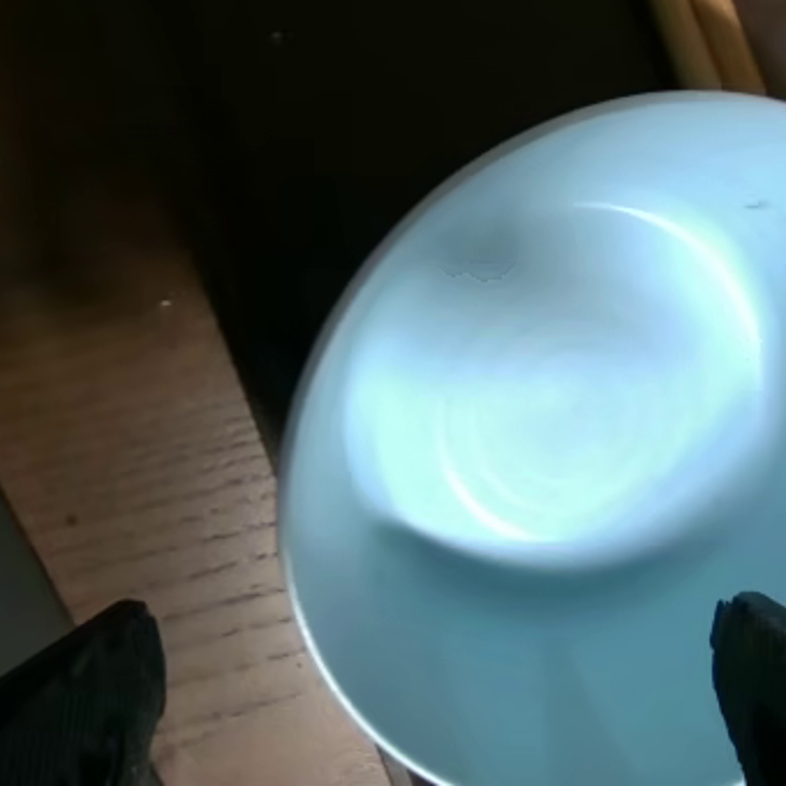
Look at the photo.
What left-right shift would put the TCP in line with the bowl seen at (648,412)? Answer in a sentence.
Seen from the wrist camera, the bowl seen at (648,412) is offset from the fingertips by 5 cm right.
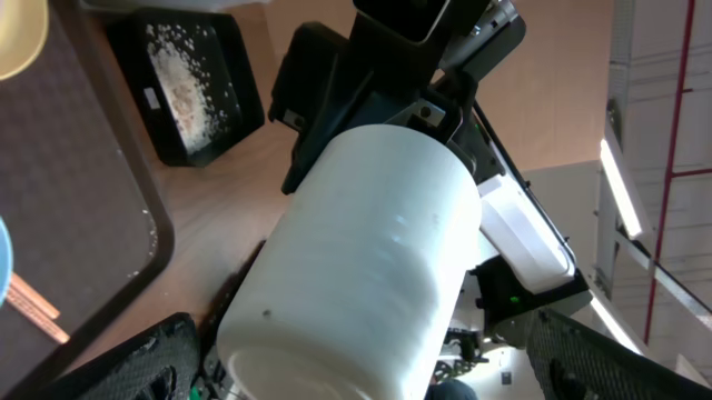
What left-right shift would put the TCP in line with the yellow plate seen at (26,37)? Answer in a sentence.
Seen from the wrist camera, the yellow plate seen at (26,37) is offset from the fingertips by 26 cm left.
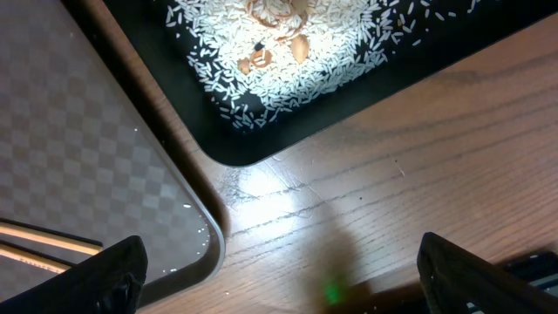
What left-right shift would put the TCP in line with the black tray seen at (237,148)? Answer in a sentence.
Seen from the wrist camera, the black tray seen at (237,148) is offset from the fingertips by 3 cm left.
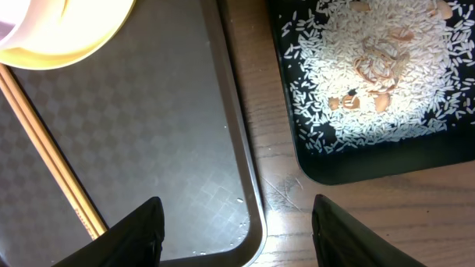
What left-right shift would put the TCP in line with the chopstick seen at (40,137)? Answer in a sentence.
Seen from the wrist camera, the chopstick seen at (40,137) is offset from the fingertips by 18 cm left.
